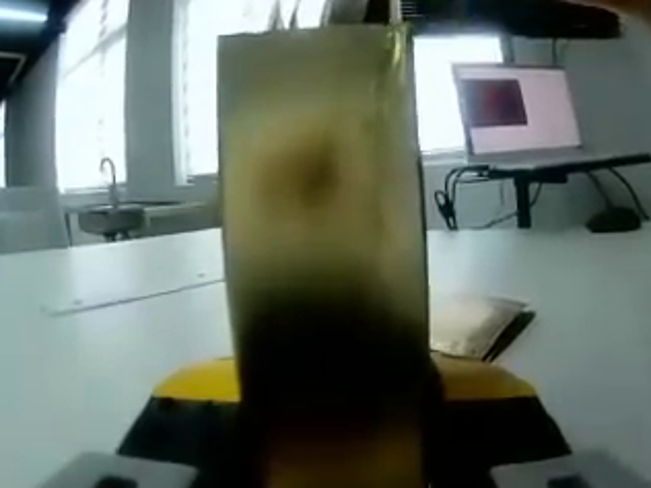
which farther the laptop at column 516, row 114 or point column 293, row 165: laptop at column 516, row 114
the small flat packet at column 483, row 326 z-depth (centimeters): 32.0
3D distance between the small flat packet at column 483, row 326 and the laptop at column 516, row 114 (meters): 0.787
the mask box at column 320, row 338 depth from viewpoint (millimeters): 83
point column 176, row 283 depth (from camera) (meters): 0.591
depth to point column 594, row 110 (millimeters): 1038
